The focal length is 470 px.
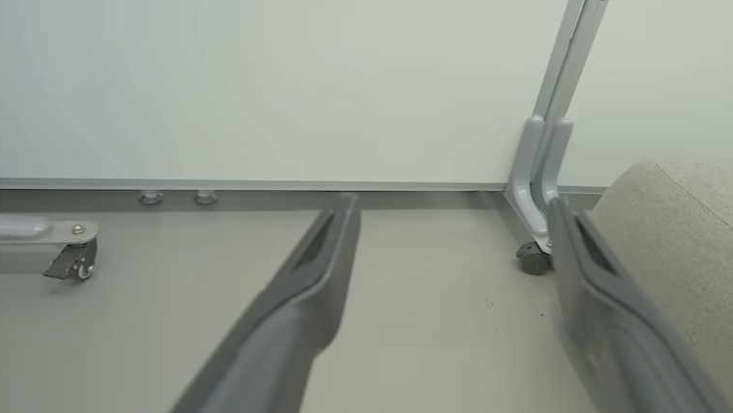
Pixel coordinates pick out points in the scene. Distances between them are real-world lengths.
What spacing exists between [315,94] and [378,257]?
300 mm

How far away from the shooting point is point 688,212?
1.611 ft

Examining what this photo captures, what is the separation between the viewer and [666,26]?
2.592 ft

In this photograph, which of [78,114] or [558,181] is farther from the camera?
[558,181]

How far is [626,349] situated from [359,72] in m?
0.748

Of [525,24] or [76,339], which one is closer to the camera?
[76,339]

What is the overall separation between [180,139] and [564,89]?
0.677 metres

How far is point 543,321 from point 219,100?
630mm

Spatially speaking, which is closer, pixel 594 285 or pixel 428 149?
pixel 594 285

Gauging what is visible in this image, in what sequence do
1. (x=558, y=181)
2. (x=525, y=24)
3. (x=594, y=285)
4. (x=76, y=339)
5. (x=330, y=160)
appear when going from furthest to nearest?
(x=558, y=181) > (x=330, y=160) > (x=525, y=24) > (x=76, y=339) > (x=594, y=285)

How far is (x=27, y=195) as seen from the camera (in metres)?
0.883

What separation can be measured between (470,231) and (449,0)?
439 mm

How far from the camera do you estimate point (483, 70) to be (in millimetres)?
800

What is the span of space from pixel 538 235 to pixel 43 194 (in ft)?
2.881

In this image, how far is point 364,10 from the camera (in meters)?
0.714

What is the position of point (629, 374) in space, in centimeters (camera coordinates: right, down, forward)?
(3.7, 2.4, 6.2)

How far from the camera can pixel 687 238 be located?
0.478 metres

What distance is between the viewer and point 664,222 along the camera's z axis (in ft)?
1.675

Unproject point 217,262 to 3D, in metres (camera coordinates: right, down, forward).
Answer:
(-0.236, 0.090, 0.807)

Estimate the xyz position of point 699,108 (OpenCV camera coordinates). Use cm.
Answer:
(71.7, -21.2, 91.0)

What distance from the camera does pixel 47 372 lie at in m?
0.633

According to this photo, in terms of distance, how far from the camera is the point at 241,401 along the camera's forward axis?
6.8 centimetres

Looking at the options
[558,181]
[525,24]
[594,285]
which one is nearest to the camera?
[594,285]
